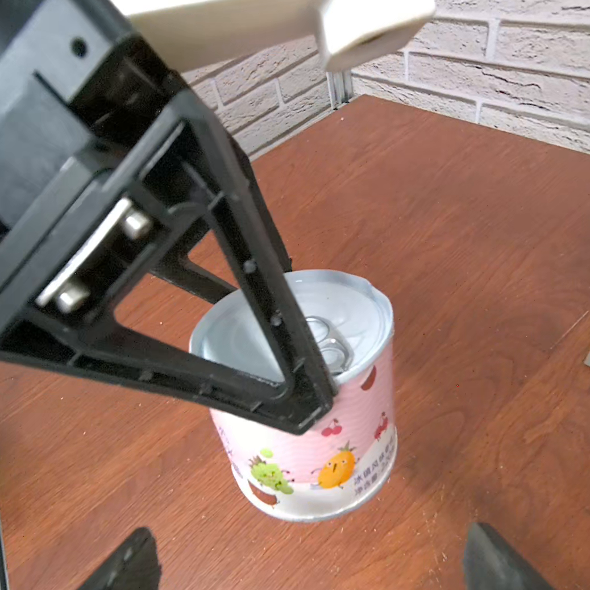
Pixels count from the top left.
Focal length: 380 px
**How far should I advance the hand so its fingertips are level with the pink can seen at (307, 476)? Roughly is fine.**
~3 cm

